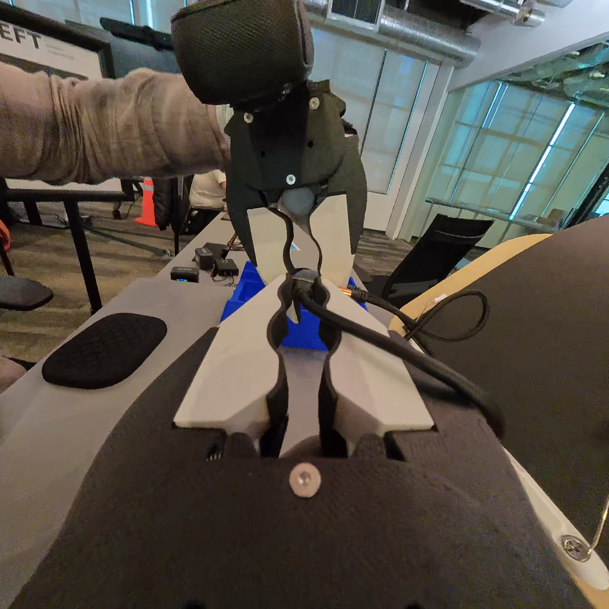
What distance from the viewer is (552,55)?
2590 mm

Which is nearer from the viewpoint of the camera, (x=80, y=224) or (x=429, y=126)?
(x=80, y=224)

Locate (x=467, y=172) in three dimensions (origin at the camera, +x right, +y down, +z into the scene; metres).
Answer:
(3.069, -2.483, 4.814)

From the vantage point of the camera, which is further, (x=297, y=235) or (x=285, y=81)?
(x=297, y=235)

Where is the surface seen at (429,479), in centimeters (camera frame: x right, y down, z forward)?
(2.4, 3.4, 5.0)

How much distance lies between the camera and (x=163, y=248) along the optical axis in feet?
9.122

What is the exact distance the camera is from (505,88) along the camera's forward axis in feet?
13.778

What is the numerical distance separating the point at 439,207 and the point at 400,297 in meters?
4.444

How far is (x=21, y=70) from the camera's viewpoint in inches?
9.74

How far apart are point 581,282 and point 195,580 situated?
37.8 cm

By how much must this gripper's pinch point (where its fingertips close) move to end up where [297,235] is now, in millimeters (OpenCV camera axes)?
(-42, -410, 1421)

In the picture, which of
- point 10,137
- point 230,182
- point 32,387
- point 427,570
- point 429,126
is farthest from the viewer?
point 429,126

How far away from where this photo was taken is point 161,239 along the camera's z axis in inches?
118.11

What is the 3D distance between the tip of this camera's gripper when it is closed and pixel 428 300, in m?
0.269

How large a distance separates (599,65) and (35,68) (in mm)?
5755

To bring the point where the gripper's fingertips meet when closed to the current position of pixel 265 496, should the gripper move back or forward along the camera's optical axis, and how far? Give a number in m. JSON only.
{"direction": "back", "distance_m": 0.105}

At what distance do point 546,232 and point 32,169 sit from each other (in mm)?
4579

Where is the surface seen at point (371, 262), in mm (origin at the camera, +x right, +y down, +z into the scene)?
(948, -591, 3592)

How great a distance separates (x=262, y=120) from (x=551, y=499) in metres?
0.315

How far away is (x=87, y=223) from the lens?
298.6 cm

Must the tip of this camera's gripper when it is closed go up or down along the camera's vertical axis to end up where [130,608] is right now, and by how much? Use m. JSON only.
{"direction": "down", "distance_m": 0.058}

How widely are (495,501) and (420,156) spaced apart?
552.5cm

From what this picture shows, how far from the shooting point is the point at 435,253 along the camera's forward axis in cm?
122.8

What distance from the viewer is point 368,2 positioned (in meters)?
3.145

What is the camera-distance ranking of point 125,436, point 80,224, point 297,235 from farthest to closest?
point 297,235
point 80,224
point 125,436

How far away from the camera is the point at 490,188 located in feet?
16.358

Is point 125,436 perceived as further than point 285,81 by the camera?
No
